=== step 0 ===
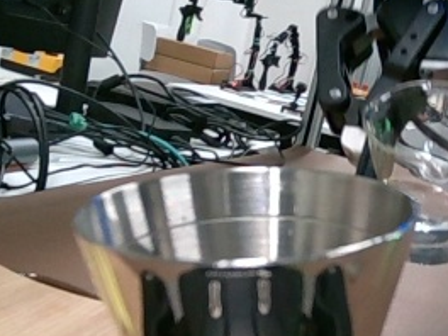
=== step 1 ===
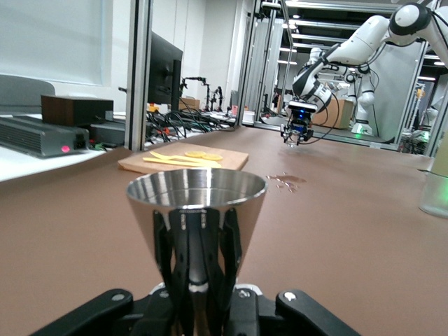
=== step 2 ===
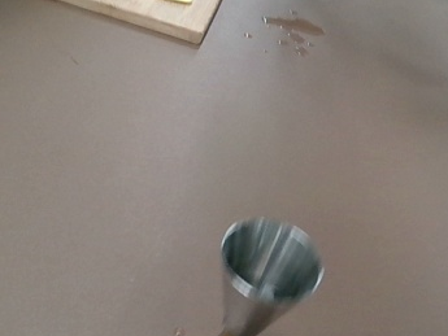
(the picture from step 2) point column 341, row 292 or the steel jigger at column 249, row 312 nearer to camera the steel jigger at column 249, row 312
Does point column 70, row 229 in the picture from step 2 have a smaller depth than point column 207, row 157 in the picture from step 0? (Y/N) Y
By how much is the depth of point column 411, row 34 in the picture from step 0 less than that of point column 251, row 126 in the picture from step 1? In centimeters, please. 204.2 cm
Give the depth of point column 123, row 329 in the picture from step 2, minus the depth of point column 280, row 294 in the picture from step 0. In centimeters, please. 22.6 cm
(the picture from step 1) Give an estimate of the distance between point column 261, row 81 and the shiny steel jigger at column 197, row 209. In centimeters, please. 242.2 cm
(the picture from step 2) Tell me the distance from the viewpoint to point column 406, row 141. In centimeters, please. 58.5 cm
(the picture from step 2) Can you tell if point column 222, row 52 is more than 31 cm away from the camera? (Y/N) Y
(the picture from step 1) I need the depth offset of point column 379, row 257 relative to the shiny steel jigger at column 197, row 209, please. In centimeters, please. 28.1 cm
